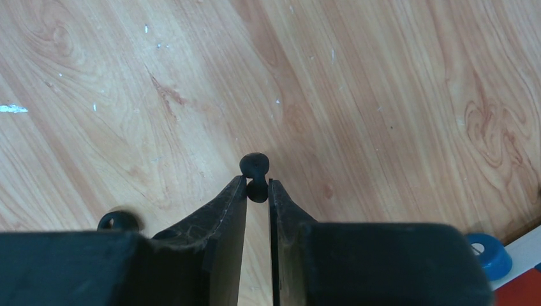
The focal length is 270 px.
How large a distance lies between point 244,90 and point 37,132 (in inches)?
4.95

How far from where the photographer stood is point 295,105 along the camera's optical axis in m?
0.16

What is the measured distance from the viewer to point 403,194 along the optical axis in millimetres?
172

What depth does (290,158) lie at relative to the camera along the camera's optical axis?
0.545ft

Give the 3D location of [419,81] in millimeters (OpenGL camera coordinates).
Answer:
(87, 40, -157)

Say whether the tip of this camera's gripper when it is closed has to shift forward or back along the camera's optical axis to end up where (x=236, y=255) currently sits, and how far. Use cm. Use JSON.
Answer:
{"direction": "back", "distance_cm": 4.3}

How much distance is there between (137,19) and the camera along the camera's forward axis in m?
0.15

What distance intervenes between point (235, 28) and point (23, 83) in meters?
0.12

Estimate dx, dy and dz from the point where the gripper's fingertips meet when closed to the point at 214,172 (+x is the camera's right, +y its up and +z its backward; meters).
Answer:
(-0.027, 0.005, -0.018)

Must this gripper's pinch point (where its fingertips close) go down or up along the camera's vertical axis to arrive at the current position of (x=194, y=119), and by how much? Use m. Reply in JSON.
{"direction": "up", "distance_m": 0.037}

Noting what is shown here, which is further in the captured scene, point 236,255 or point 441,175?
point 441,175

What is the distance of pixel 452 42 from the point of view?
15.2 centimetres

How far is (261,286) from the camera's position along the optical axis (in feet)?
0.61

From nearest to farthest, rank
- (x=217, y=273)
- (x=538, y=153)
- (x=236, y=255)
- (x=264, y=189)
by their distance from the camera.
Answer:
1. (x=217, y=273)
2. (x=236, y=255)
3. (x=264, y=189)
4. (x=538, y=153)

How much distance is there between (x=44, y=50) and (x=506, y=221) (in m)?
0.30

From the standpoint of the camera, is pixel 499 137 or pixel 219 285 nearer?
pixel 219 285

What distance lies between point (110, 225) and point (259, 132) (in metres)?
0.11

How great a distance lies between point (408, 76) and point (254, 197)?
0.366 ft

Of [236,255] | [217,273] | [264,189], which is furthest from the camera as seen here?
[264,189]

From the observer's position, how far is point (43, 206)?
0.561 ft

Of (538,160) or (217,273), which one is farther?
(538,160)

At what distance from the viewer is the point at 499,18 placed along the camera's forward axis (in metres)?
0.15

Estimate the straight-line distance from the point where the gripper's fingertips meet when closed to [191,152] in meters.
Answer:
0.05

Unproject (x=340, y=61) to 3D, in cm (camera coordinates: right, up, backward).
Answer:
(4.1, 5.1, -15.4)

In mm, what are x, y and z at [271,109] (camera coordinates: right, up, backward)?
(2, 24, -159)

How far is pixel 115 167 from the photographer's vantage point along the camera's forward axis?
16.6 cm

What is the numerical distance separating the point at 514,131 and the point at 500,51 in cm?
4.8
